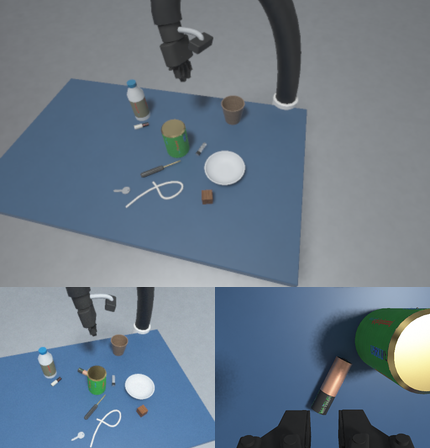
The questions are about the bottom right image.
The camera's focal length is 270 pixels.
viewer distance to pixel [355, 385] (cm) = 33.9
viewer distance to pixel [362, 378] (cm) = 33.8
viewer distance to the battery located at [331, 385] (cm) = 31.2
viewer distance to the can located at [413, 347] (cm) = 22.1
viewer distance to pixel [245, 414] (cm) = 32.5
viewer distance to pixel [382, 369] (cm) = 24.8
